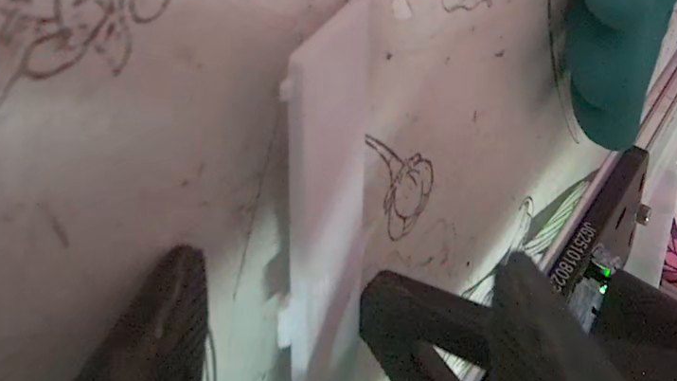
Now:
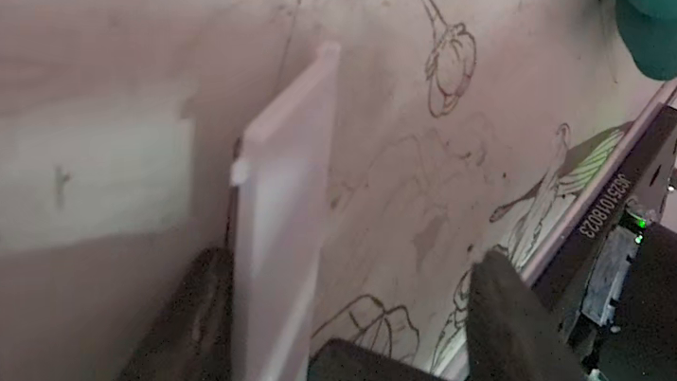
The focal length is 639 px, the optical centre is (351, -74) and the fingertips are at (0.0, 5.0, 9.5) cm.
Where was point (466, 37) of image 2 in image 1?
[422, 163]
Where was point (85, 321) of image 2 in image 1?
out of view
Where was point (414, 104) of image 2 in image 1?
[373, 238]
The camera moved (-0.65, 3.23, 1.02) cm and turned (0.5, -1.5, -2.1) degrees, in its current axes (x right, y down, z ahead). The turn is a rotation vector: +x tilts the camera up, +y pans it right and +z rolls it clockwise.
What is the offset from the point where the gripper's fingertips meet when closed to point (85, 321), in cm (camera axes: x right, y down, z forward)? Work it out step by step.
Match in image 1: out of view, so can't triangulate
Estimated depth ≈ 8.1 cm
Right of the camera ≈ -3.4 cm
Down from the camera ≈ 4.7 cm
From the fingertips = (right, down, depth) - fingertips = (-3.4, 4.7, 8.1) - (0.0, 5.0, 9.5) = (-3.4, -0.3, -1.4) cm
If I closed now, would that point be between the fingertips? maybe
